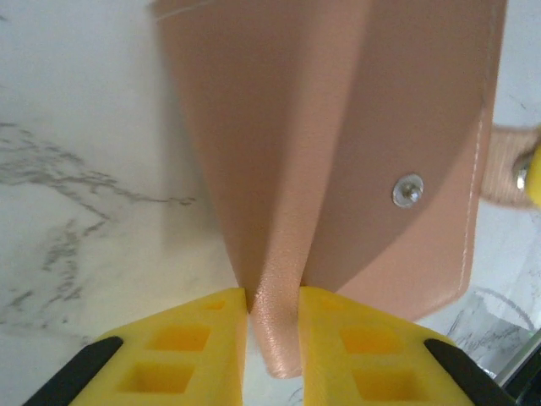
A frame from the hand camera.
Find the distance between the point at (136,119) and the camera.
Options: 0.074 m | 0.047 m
0.074 m

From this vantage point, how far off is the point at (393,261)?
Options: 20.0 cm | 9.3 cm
9.3 cm

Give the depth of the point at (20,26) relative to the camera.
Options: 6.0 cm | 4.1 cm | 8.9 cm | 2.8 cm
6.0 cm

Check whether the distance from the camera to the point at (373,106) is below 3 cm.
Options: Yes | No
No

